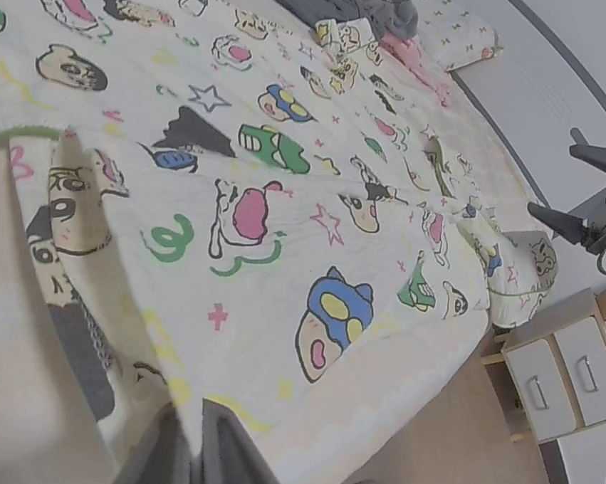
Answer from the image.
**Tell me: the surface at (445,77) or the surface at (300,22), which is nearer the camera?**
The surface at (300,22)

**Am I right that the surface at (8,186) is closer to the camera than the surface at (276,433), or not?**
Yep

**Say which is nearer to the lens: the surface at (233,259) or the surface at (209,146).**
The surface at (233,259)

